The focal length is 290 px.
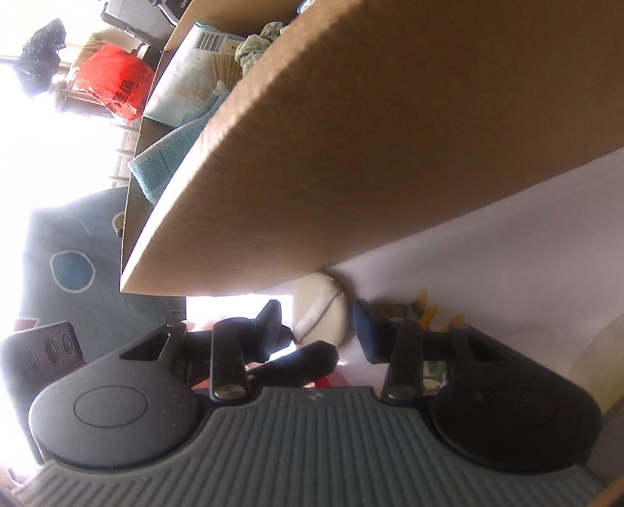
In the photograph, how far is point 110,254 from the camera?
108.6cm

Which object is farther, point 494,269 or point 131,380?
point 494,269

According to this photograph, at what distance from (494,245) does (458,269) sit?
22 millimetres

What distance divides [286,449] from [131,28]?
1537 mm

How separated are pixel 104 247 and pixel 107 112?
2.344ft

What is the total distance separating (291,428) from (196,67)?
285 millimetres

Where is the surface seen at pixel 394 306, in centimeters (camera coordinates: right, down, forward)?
(4.3, 3.6, 15.5)

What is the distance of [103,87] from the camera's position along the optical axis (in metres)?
0.69

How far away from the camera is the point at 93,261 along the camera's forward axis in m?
1.03

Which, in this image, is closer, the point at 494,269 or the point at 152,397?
the point at 152,397

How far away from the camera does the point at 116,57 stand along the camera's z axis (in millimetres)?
691

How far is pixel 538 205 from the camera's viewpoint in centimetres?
10.2

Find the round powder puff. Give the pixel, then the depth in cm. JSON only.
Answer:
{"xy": [321, 312], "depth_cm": 18.3}

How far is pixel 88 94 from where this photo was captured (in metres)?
0.67

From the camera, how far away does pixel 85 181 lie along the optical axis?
108.2 cm

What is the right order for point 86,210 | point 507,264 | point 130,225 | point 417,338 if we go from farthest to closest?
1. point 86,210
2. point 130,225
3. point 507,264
4. point 417,338

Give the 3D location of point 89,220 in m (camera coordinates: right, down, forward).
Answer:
(-1.041, -0.093, 1.040)

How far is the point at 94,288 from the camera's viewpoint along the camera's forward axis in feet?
3.31
